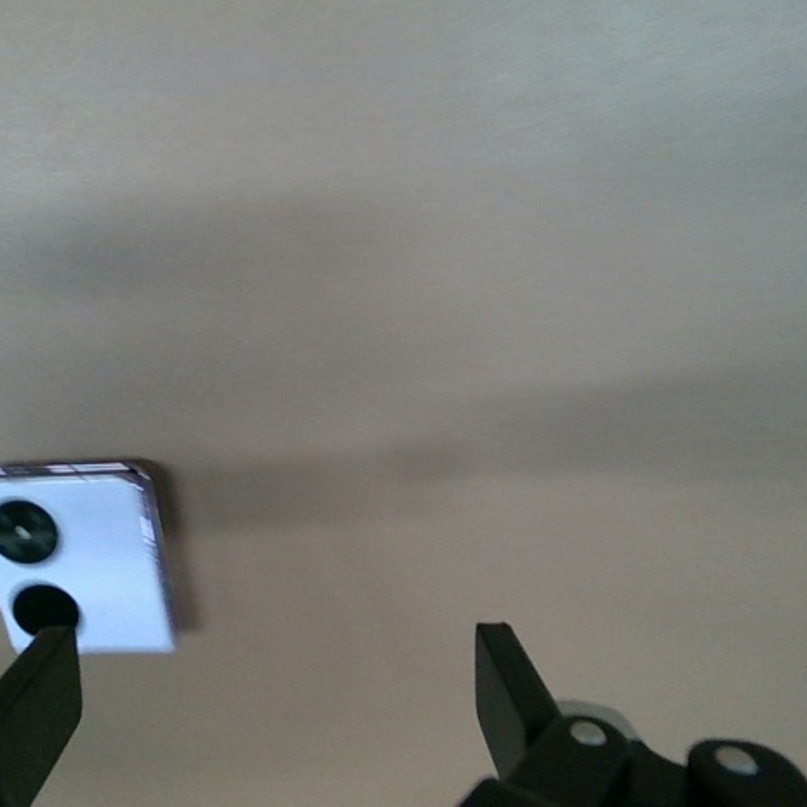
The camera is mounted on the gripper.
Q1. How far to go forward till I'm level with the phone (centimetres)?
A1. 10.2

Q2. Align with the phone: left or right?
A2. left

